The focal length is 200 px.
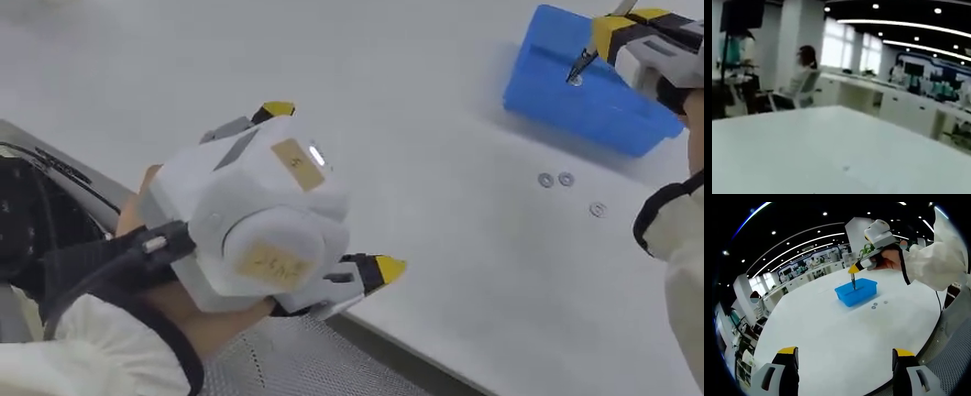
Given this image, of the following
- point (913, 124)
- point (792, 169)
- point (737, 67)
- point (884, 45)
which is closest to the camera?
point (792, 169)

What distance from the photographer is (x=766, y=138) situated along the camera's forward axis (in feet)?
1.813

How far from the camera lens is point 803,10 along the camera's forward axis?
405.2 cm

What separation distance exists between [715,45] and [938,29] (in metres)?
5.172

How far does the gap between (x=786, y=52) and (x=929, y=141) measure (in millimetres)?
4011

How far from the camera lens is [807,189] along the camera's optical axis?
0.351 metres

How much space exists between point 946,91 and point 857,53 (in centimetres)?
288.2

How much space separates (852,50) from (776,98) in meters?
4.357

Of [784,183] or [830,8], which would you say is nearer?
[784,183]

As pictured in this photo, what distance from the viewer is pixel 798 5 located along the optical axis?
404.1 centimetres

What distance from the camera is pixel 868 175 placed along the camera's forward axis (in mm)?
450

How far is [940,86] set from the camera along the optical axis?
4.968m

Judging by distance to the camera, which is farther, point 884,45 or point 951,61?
point 884,45

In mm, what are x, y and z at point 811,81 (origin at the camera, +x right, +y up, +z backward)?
(-329, 178, -2237)

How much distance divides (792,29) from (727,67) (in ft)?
9.331

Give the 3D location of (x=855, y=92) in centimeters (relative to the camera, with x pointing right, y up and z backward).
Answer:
(25.2, 8.1, -367.6)

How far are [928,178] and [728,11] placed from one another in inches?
77.14

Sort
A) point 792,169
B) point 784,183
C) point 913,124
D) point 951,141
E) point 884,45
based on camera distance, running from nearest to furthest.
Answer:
1. point 784,183
2. point 792,169
3. point 913,124
4. point 951,141
5. point 884,45

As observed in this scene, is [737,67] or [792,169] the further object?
[737,67]

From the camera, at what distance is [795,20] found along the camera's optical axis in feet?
13.483

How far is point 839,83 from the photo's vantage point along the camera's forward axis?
3.338 m

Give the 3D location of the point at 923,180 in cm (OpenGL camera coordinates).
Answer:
(22.6, -20.5, -47.0)

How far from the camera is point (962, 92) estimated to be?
4.582 meters
